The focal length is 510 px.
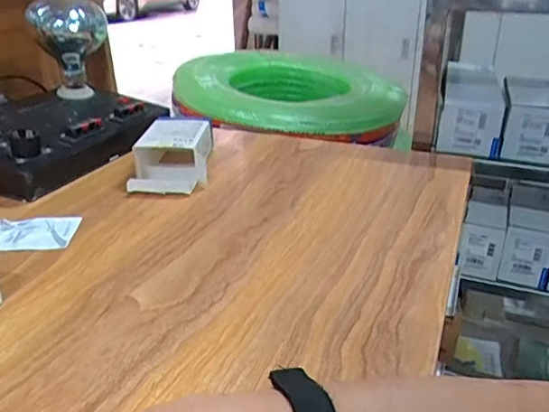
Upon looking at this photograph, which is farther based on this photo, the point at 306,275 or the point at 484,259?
the point at 484,259

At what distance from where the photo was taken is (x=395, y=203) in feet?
2.113

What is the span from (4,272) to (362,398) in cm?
38.6

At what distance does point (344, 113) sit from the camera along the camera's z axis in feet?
3.433

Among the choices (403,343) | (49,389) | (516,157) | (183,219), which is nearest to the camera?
(49,389)

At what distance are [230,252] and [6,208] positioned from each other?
303mm

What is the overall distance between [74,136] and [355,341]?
0.498 m

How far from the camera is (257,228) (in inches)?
22.77

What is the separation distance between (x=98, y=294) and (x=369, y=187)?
0.371 metres

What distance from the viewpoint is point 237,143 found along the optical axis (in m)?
0.835

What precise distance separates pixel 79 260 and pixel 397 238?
335mm

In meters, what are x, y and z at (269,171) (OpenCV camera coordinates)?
(-0.007, -0.049, 0.728)

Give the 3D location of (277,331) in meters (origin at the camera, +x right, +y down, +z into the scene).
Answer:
(0.003, 0.102, 0.416)

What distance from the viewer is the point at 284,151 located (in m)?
0.796

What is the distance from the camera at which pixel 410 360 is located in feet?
1.271

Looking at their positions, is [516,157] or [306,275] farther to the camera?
[516,157]

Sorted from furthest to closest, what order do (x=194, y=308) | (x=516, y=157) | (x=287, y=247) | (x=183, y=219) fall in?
(x=516, y=157)
(x=183, y=219)
(x=287, y=247)
(x=194, y=308)

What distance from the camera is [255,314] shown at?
0.437 metres

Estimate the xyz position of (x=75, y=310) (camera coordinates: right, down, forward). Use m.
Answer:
(-0.174, 0.091, 0.447)

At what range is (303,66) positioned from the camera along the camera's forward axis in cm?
134.4

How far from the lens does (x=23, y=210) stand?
24.28 inches

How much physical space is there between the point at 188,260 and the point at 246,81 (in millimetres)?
922
